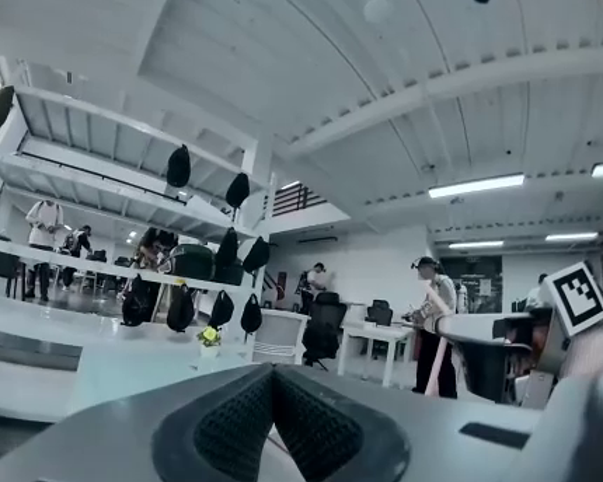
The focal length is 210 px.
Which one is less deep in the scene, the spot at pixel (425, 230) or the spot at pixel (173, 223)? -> the spot at pixel (173, 223)
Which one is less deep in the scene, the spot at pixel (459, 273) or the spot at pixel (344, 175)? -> the spot at pixel (344, 175)
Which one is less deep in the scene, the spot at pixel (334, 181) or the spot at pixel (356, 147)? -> the spot at pixel (356, 147)
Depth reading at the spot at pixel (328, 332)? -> about 7.7 feet
